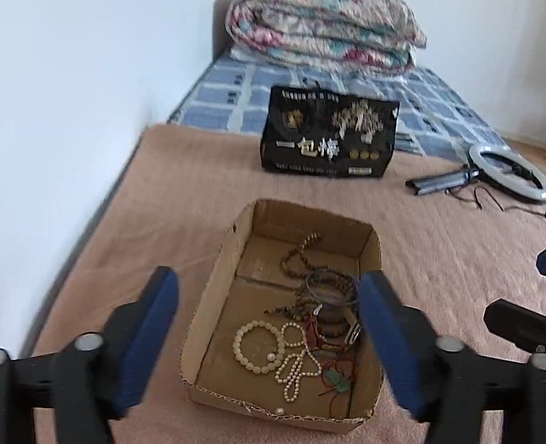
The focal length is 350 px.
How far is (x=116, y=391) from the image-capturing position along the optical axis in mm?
69

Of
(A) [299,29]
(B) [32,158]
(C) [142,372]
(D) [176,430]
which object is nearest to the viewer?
(C) [142,372]

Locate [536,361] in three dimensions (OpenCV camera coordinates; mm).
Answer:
(72, 41, 69)

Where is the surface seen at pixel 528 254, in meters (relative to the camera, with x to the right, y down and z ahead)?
(0.467, 0.073, 0.504)

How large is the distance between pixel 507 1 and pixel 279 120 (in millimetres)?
1722

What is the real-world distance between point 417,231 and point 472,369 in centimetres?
49.1

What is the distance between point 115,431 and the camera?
257mm

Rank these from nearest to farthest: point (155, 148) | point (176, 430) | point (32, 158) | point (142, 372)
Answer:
point (142, 372), point (176, 430), point (32, 158), point (155, 148)

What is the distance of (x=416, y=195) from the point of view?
1.978 feet

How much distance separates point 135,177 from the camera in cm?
54.0

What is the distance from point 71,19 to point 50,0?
0.173ft

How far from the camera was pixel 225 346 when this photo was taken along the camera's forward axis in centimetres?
34.5

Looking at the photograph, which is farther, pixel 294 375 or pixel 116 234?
pixel 116 234

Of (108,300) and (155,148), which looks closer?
(108,300)

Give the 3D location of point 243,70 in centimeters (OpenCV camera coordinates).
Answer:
(-10.0, -50.6, 108.0)

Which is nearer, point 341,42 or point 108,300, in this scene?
point 108,300

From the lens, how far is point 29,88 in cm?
27.5

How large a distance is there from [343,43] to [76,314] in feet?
3.855

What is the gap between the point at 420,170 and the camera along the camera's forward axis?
673 millimetres

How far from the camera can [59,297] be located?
34.7 centimetres

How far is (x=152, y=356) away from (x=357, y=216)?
0.480m

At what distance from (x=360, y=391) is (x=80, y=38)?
20.12 inches

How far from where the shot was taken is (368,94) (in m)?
1.036
